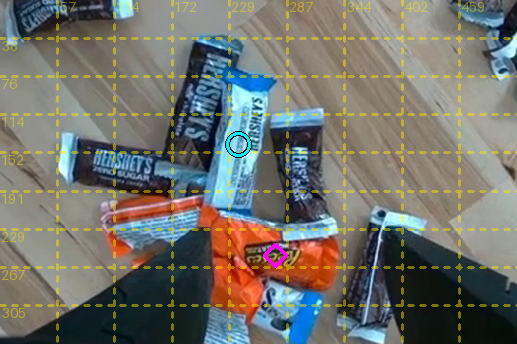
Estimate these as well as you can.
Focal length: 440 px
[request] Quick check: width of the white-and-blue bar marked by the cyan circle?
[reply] 1.1 inches
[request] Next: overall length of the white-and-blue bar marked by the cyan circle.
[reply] 3.1 inches
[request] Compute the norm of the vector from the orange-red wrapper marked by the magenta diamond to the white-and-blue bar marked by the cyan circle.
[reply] 2.7 inches
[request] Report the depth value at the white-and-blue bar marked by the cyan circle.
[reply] 9.9 inches
